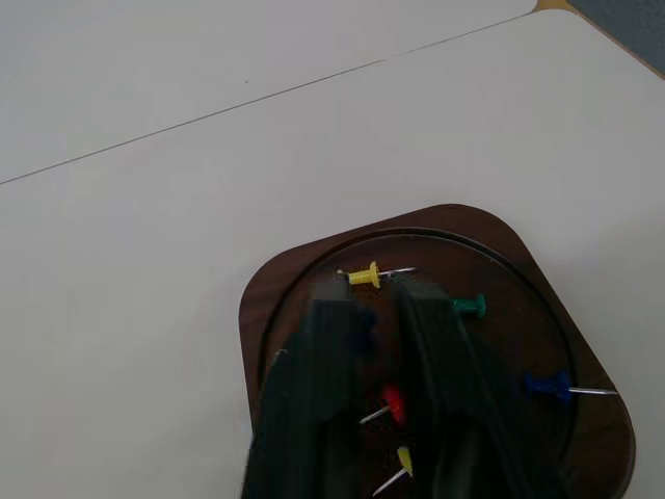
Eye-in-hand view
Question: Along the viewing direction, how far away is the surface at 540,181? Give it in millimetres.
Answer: Maybe 228 millimetres.

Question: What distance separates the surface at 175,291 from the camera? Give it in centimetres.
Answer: I'd estimate 21.5 centimetres.

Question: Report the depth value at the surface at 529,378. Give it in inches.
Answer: Approximately 6.3 inches.

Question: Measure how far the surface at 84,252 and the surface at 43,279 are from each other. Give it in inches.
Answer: Approximately 1.0 inches.

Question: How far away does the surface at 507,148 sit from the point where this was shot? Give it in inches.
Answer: Around 9.5 inches.

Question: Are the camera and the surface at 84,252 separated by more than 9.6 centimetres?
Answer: yes

